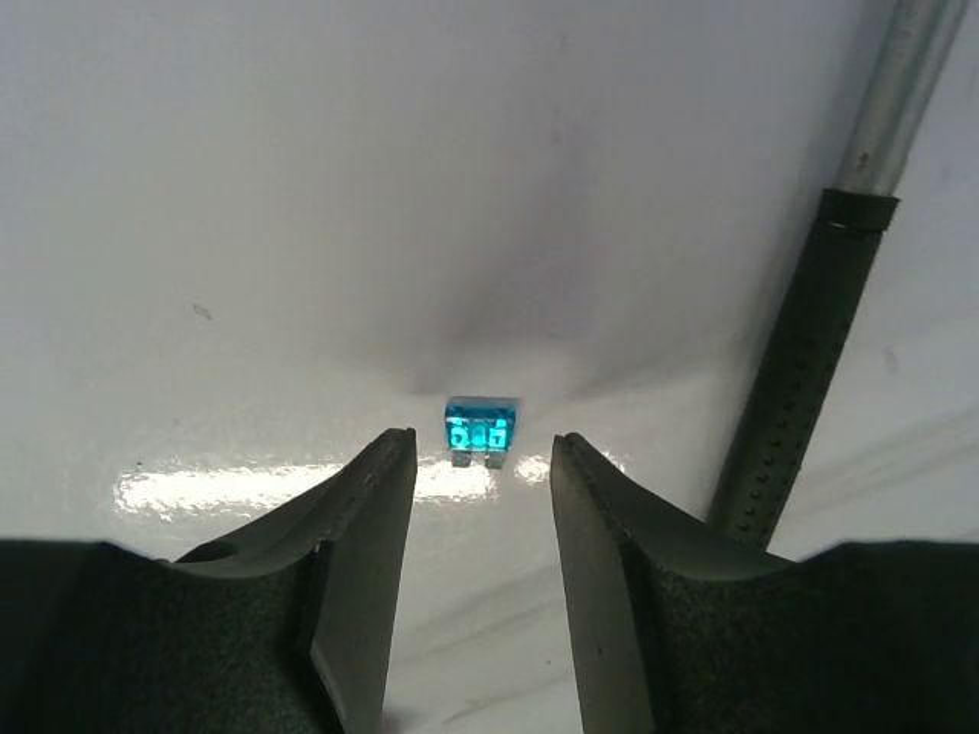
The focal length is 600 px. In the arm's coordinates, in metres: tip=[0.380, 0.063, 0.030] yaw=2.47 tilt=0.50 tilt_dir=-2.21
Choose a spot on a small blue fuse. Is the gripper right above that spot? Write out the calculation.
Small blue fuse: pixel (481, 424)
Going straight down, the gripper lands at: (473, 419)
Error right in the picture ≈ 0.002 m
Error up in the picture ≈ -0.001 m
Picture right, in the arm's axes = (cos(yaw), sin(yaw)) = (cos(2.47), sin(2.47)) = (-0.783, 0.622)
Picture up, in the arm's axes = (-sin(yaw), cos(yaw)) = (-0.622, -0.783)
Move = error right × picture right + error up × picture up = 0.002 × (-0.783, 0.622) + (-0.001) × (-0.622, -0.783) = (-0.001, 0.002) m
Target = tip + move = (0.380, 0.063) + (-0.001, 0.002) = (0.379, 0.065) m
Distance to move = √((-0.001)² + 0.002²) = 0.002 m
Lined up (within 0.02 m)? 0.002 < 0.02, so yes
